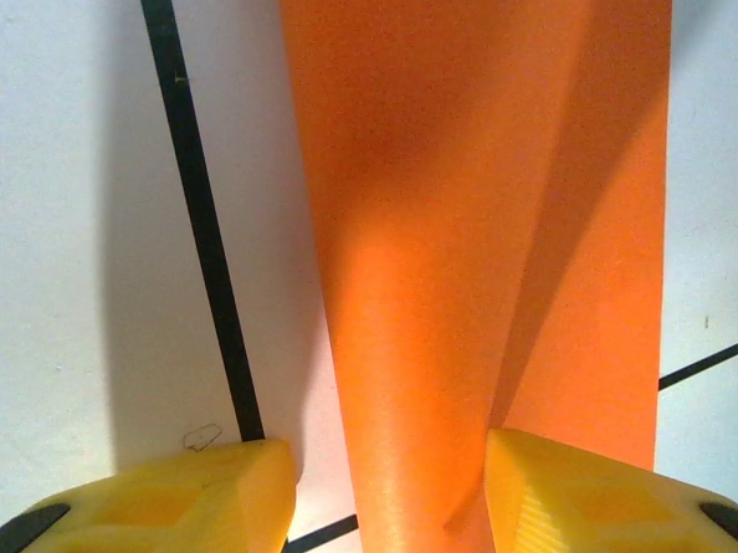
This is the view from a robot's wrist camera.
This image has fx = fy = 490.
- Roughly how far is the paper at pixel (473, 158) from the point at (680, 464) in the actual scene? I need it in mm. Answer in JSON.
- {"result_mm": 124}
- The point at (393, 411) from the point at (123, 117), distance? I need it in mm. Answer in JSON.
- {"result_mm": 64}
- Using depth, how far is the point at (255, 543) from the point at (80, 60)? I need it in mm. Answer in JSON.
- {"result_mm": 75}
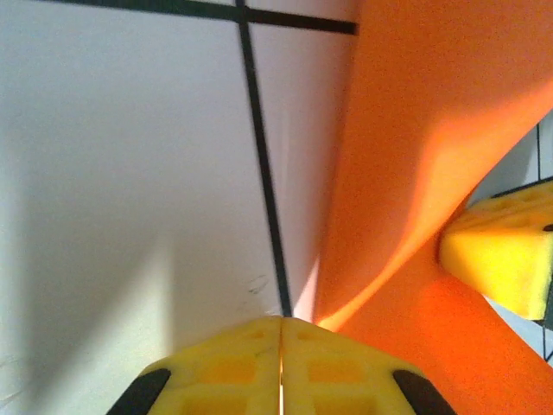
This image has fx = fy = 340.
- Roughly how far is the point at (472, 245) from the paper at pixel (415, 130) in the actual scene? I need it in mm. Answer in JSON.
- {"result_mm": 50}
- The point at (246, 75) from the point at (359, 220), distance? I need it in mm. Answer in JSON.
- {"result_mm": 58}
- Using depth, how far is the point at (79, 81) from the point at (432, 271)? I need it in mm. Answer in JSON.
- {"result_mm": 137}
